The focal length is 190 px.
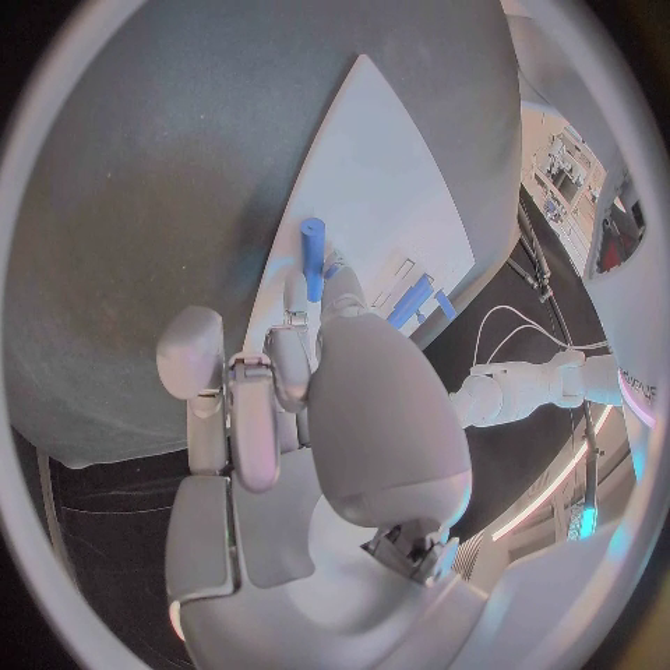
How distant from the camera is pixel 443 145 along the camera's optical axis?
0.10 m

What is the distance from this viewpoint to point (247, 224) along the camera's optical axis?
0.299 feet

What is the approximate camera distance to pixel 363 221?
123 millimetres

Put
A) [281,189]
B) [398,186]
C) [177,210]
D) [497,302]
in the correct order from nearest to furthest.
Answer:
[177,210], [281,189], [398,186], [497,302]

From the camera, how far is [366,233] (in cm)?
13.3

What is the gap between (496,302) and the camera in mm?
553

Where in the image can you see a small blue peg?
[313,260]

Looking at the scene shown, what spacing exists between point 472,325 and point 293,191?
81.2cm

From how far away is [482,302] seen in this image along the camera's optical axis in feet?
1.95

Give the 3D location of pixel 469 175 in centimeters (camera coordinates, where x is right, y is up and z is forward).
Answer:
(14.3, 13.0, 13.3)

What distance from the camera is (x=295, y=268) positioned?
0.416 feet

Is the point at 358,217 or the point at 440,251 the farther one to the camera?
the point at 440,251

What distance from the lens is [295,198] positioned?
9.2cm

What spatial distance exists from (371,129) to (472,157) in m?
0.13

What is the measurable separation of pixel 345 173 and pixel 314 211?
1.00 inches

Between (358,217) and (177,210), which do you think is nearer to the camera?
(177,210)

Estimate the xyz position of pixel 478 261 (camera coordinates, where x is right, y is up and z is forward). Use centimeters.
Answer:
(31.6, 12.3, 31.3)

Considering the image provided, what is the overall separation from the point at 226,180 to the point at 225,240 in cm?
2.8
